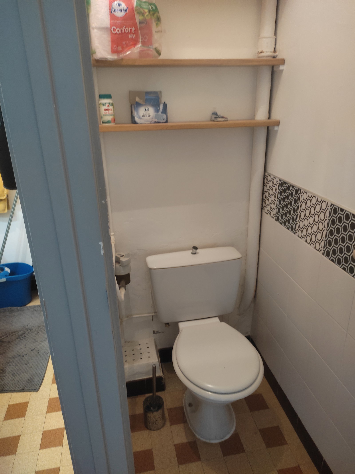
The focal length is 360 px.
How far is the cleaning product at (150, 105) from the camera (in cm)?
151.3
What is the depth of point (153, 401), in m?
1.61
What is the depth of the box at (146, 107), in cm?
151.3
